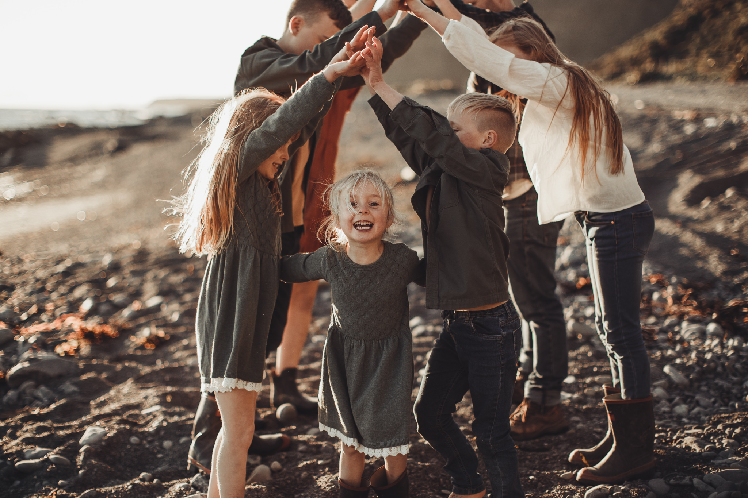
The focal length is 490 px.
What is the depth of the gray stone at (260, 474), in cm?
257.4
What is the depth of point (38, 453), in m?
2.717
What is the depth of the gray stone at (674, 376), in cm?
334.2
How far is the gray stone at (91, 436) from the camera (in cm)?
287.1
